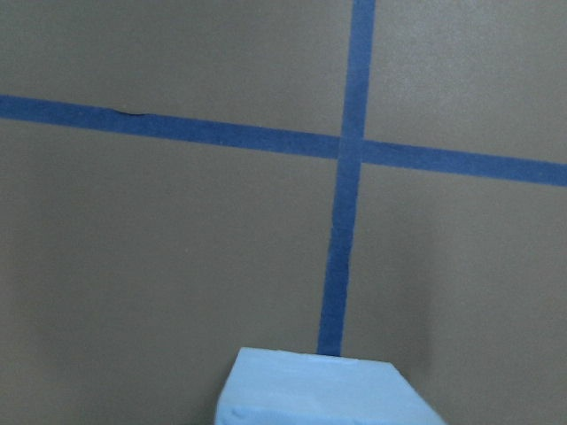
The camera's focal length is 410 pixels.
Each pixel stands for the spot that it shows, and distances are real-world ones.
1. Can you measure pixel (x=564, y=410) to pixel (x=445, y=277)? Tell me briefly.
Just about 0.072 metres.
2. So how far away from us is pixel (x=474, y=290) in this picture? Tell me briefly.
Looks like 0.168 metres.
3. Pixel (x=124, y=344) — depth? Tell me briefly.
Pixel (x=124, y=344) sits about 0.163 metres away.
